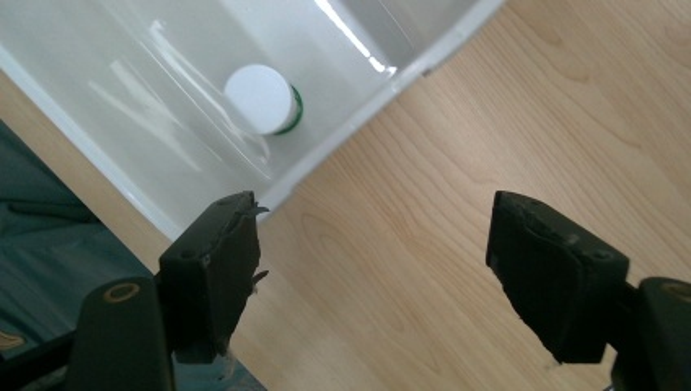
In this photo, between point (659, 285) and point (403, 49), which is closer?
point (659, 285)

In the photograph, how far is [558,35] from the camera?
24.8 cm

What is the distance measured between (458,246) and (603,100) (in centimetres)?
14.9

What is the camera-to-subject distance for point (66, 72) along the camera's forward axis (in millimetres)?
164

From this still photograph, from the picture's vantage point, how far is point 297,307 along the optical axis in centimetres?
28.9

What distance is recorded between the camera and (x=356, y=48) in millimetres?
252

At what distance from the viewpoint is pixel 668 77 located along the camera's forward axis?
25.0 centimetres

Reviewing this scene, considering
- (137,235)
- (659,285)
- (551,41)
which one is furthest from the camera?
(137,235)

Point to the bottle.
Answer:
(263, 98)

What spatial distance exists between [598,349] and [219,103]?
0.849 ft

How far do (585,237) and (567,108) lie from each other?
8.96 inches

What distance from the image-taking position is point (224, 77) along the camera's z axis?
0.847 feet

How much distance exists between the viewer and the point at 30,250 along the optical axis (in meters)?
0.395

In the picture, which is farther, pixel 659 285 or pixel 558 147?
pixel 558 147

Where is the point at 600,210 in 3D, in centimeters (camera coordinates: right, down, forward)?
(19.5, 1.2, 26.8)

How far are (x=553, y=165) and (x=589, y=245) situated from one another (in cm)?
22.5

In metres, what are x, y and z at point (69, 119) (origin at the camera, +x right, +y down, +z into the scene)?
(-0.112, -0.031, 0.142)

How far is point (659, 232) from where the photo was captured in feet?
0.885
